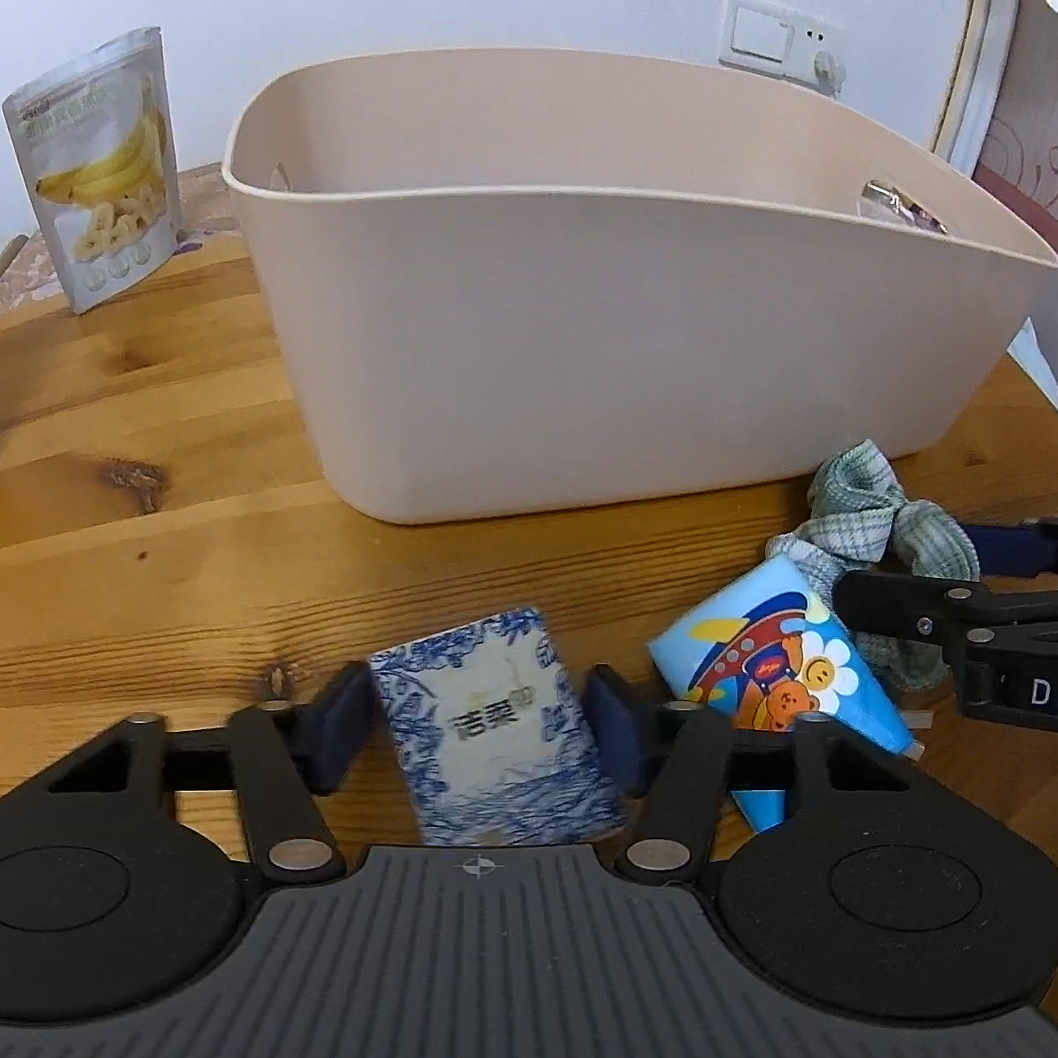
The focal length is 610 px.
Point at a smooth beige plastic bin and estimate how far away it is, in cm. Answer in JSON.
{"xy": [543, 277], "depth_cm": 11.3}
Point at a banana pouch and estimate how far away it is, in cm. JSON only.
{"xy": [90, 126], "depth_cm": 22.4}
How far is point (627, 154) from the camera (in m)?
0.270
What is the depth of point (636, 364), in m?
0.139
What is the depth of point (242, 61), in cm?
37.3
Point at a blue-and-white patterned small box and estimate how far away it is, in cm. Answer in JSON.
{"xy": [492, 740], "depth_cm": 13.1}
